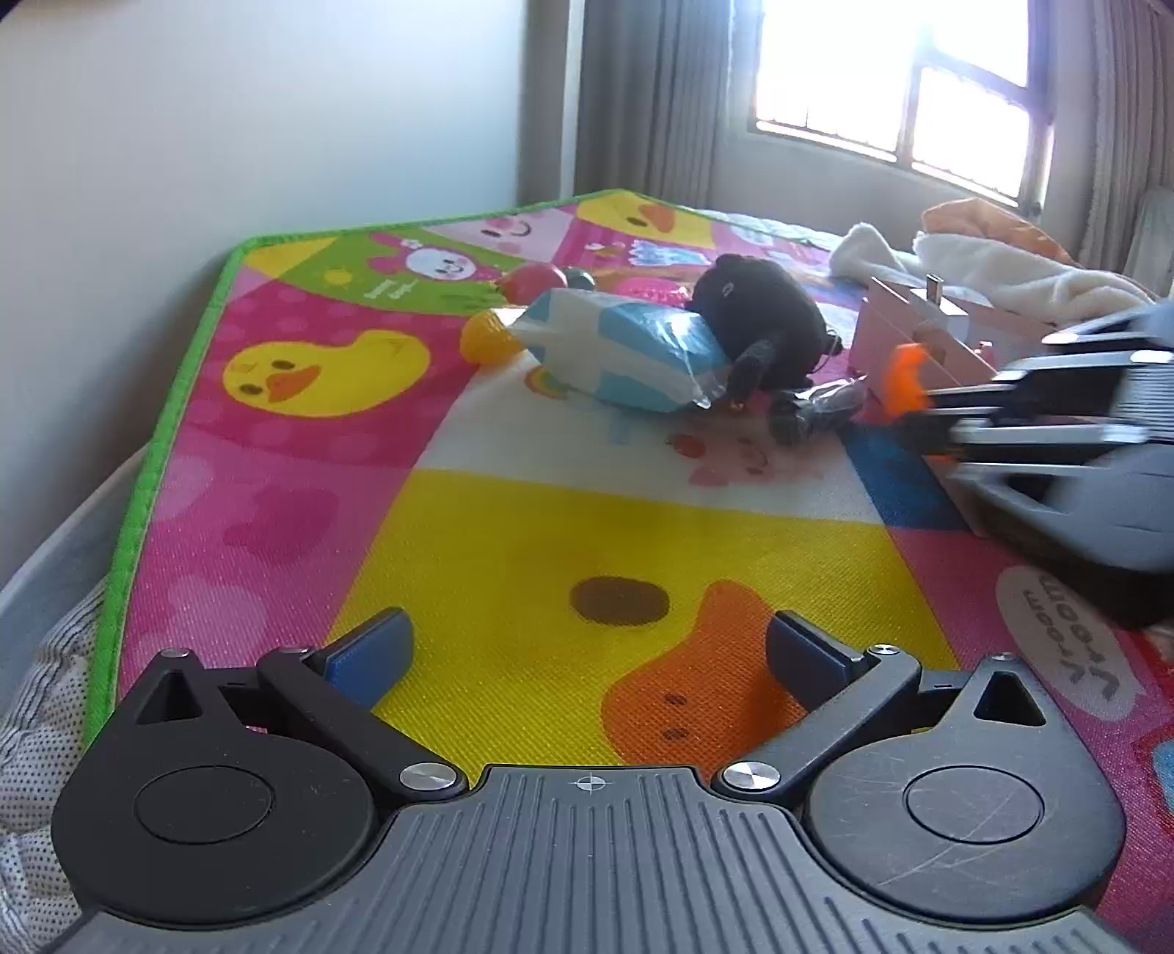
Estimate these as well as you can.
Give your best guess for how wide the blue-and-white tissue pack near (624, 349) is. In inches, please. 2.1 in
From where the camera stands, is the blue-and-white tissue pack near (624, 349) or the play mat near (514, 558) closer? the play mat
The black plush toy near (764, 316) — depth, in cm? 27.1 cm
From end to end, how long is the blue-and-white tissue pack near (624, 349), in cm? 10.5 cm
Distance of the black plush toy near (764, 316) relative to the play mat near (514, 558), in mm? 190 mm
